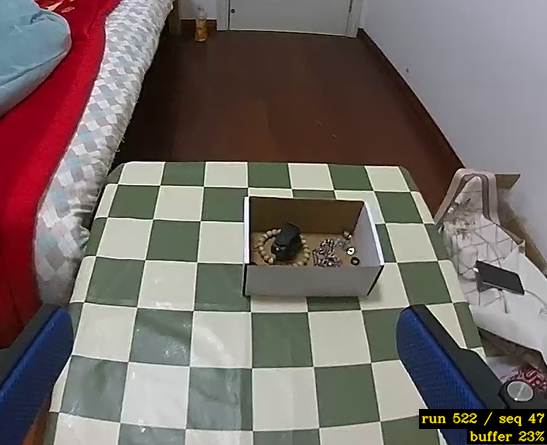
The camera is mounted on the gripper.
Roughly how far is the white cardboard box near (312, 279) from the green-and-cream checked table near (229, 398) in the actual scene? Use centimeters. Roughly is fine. 18 centimetres
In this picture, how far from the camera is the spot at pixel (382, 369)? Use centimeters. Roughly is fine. 48 centimetres
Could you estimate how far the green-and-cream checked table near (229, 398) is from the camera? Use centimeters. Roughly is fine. 43 centimetres
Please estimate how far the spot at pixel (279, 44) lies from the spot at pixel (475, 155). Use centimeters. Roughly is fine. 145 centimetres
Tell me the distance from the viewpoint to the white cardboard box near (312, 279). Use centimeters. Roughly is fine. 51 centimetres
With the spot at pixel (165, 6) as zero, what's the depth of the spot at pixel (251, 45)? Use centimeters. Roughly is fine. 79 centimetres
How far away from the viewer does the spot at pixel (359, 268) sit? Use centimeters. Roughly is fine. 50 centimetres
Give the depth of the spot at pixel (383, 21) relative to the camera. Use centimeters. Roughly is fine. 206 centimetres
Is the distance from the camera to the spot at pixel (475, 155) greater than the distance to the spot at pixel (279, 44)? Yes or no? No
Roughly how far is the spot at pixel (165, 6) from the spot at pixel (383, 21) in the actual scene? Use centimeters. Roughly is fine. 132 centimetres
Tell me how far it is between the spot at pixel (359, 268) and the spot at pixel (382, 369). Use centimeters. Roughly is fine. 14 centimetres
